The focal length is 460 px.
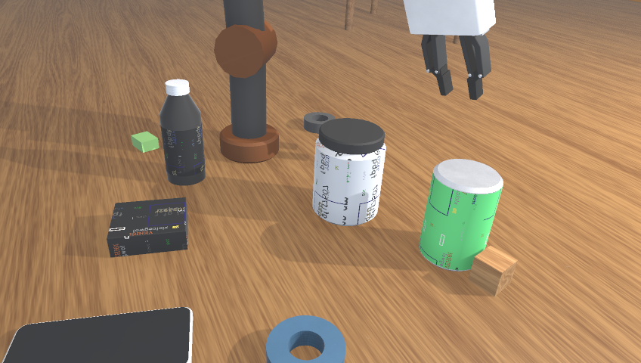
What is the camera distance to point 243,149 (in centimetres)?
71.2

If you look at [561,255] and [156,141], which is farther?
[156,141]

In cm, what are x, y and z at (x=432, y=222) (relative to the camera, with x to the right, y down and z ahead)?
(12.4, 4.6, 51.4)

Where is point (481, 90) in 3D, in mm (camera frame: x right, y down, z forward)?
(222, -126, 640)

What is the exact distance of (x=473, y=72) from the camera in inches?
24.26

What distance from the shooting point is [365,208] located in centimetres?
58.0

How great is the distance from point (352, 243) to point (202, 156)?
255mm

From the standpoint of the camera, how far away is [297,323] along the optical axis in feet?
1.386

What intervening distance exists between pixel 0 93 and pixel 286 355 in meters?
0.886

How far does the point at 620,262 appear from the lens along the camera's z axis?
0.558 m

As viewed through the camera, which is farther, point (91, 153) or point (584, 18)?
point (584, 18)

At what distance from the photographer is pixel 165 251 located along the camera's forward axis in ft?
1.736

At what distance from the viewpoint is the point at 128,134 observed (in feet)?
2.623

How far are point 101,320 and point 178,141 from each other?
269mm

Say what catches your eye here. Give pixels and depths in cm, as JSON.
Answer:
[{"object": "box", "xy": [148, 227], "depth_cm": 52.4}, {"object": "block", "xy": [144, 141], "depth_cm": 73.7}, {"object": "bottle", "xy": [182, 135], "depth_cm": 62.2}]

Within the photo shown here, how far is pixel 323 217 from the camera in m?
0.594

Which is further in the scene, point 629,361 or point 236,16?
point 236,16

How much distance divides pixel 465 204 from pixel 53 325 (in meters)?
0.410
